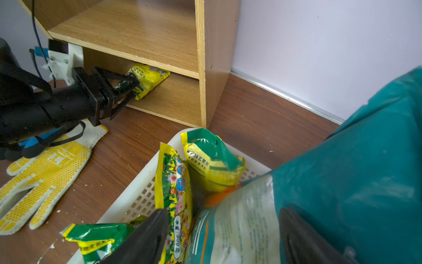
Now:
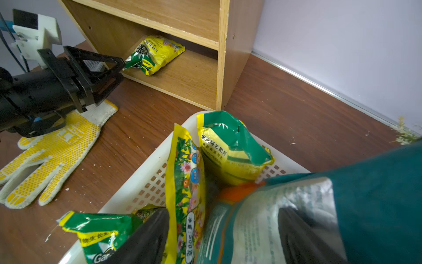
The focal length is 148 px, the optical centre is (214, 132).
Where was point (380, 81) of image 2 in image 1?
[337, 94]
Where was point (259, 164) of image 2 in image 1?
[234, 170]
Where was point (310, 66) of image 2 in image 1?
[281, 83]
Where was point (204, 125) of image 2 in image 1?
[188, 141]
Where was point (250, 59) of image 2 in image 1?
[230, 78]
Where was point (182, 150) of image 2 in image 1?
[168, 163]
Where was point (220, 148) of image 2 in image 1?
[203, 160]
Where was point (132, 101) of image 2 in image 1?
[122, 122]
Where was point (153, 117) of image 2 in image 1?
[143, 135]
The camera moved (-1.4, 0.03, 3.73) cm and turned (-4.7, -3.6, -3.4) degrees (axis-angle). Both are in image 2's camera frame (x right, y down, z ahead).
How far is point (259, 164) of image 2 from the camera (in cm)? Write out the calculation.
Same point in image 1: (234, 170)
Lens distortion: small
With the camera's turn undone = (234, 170) rotated by (4.7, 3.6, 3.4) degrees = (241, 159)
Disparity in x = 241 - 259 = -18 px
Pixels from centre = 241 - 214 = 27 px
Depth = (focal length × move right - pixels from centre × move ahead) / disparity = (148 × (-1.4) - 27 × 3.73) / (-18) = (-207.2 - 100.71) / (-18) = -307.91 / (-18) = 17.1 cm
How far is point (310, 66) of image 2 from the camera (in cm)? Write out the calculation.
Same point in image 1: (281, 83)
Lens distortion: small, but non-square pixels can throw off triangulation
Depth ≈ 42.8 cm
